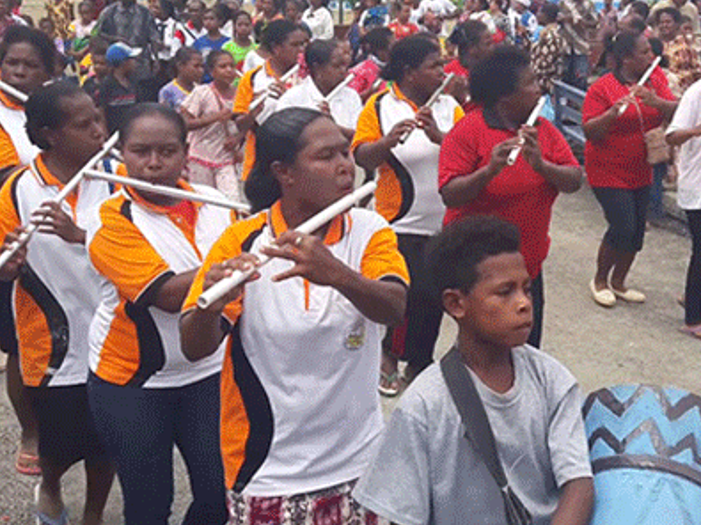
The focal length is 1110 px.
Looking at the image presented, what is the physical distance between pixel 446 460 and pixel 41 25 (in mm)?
14084

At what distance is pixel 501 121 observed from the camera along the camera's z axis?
16.7 ft

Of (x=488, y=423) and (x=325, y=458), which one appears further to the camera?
(x=325, y=458)

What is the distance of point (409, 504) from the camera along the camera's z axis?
2.55 metres

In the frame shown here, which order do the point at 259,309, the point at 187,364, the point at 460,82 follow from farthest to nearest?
the point at 460,82
the point at 187,364
the point at 259,309

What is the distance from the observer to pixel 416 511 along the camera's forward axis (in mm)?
2548

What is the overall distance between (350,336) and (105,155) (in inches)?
64.7

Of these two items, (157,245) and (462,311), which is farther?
(157,245)

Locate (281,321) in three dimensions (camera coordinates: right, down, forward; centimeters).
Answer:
(-19, 16, 304)

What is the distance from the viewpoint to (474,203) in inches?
200

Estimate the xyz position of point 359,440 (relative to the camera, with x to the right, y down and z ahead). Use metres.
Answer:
(0.03, 0.51, 3.21)

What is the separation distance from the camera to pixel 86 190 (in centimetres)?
414

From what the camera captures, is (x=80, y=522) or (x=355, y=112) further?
(x=355, y=112)

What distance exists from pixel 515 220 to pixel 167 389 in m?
2.05

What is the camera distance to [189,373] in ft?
12.0

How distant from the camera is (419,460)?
8.38 ft

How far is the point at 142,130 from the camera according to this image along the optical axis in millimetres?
3628

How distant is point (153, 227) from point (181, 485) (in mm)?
2090

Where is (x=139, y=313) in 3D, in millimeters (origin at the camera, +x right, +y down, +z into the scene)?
(-644, 154, 3480)

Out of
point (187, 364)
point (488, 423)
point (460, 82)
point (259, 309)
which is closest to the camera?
point (488, 423)

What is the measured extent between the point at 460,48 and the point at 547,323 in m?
2.40

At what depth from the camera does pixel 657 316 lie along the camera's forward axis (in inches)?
293

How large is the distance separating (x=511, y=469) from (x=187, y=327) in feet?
3.13
